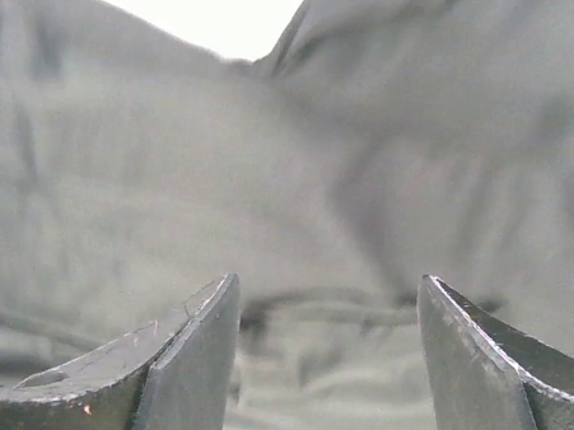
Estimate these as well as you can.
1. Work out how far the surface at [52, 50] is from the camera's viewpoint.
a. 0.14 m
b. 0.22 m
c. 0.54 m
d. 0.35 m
b. 0.22 m
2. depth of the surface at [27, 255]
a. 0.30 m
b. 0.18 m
a. 0.30 m
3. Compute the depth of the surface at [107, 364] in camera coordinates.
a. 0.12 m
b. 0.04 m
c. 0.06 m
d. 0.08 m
d. 0.08 m
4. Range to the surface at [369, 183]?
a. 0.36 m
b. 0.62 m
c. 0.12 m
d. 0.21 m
d. 0.21 m
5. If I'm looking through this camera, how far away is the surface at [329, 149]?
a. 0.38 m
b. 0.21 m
b. 0.21 m
